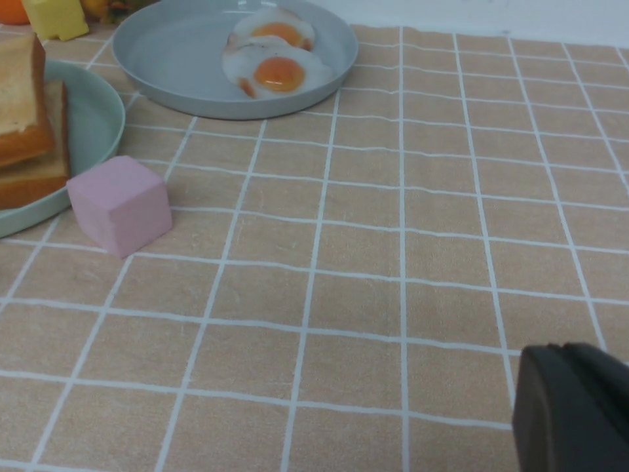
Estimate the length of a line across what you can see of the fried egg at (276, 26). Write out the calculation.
Real size ≈ 6.7 cm
Endpoints: (236, 23), (313, 30)
Size in the image = √((313 − 236)² + (30 − 23)²) = 77 px
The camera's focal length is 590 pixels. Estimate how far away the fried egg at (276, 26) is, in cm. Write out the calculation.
Depth = focal length × real size ÷ size in the image = 590 × 6.7 ÷ 77 = 51.3 cm
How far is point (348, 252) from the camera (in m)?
0.327
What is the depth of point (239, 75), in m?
0.445
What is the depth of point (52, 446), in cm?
23.8
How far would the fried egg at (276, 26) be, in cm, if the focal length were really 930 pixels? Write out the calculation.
Depth = focal length × real size ÷ size in the image = 930 × 6.7 ÷ 77 = 80.9 cm
